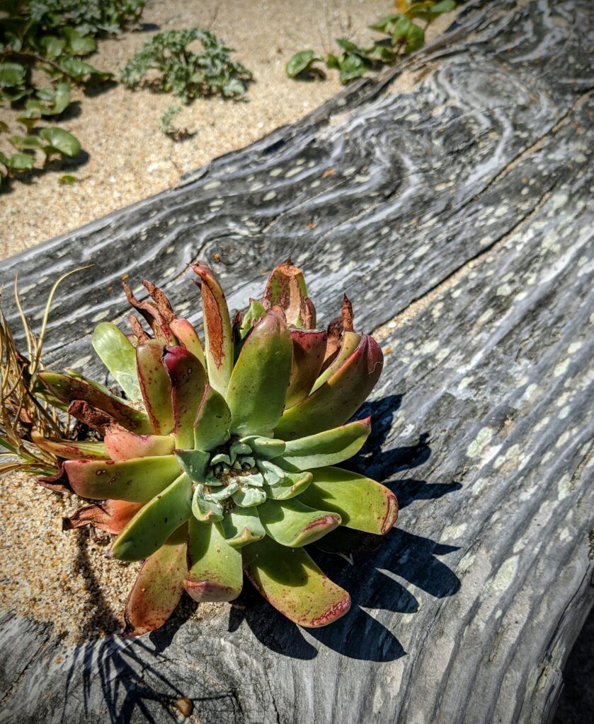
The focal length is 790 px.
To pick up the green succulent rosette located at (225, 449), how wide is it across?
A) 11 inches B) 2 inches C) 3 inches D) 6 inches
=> D
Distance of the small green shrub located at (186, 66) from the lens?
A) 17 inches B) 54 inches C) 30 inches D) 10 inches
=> C
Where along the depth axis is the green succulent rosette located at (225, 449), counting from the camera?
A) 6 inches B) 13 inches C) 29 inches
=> B
